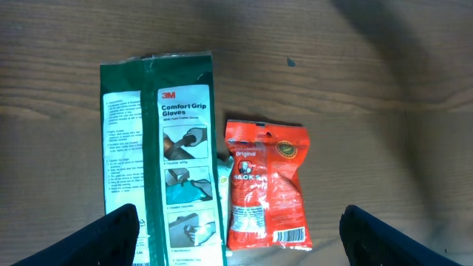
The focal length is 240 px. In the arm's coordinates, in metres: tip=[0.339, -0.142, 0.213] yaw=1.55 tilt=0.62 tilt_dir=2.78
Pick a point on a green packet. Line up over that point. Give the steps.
Green packet: at (157, 88)
Where the gripper would land: (201, 182)
Offset right in the picture ≈ -0.053 m
Offset up in the picture ≈ 0.108 m
Picture right, in the arm's axes = (cos(yaw), sin(yaw)) = (cos(1.55), sin(1.55)) = (0.021, 1.000)
Picture up, in the arm's axes = (-sin(yaw), cos(yaw)) = (-1.000, 0.021)
Move = offset right * picture right + offset up * picture up = -0.053 * (0.021, 1.000) + 0.108 * (-1.000, 0.021) = (-0.109, -0.051) m
New position = tip + move = (0.339, -0.142) + (-0.109, -0.051) = (0.230, -0.193) m
Distance to move = sqrt((-0.109)^2 + (-0.051)^2) = 0.120 m
Lined up before moving (within 0.02 m)? 0.120 >= 0.02, so no
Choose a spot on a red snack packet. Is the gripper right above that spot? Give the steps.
Red snack packet: at (268, 146)
Where the gripper would land: (201, 182)
Offset right in the picture ≈ 0.083 m
Offset up in the picture ≈ 0.043 m
Picture right, in the arm's axes = (cos(yaw), sin(yaw)) = (cos(1.55), sin(1.55)) = (0.021, 1.000)
Picture up, in the arm's axes = (-sin(yaw), cos(yaw)) = (-1.000, 0.021)
Move = offset right * picture right + offset up * picture up = 0.083 * (0.021, 1.000) + 0.043 * (-1.000, 0.021) = (-0.041, 0.084) m
New position = tip + move = (0.339, -0.142) + (-0.041, 0.084) = (0.298, -0.058) m
Distance to move = sqrt((-0.041)^2 + 0.084^2) = 0.093 m
Lined up (within 0.02 m)? 0.093 >= 0.02, so no
